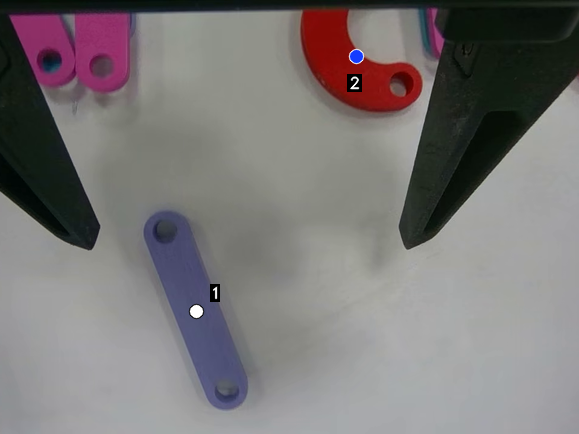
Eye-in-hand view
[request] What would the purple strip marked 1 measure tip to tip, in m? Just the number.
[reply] 0.088
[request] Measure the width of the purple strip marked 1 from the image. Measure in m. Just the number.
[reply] 0.019
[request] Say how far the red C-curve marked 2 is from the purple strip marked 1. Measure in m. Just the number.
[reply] 0.123
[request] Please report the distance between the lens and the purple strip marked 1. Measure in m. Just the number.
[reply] 0.161
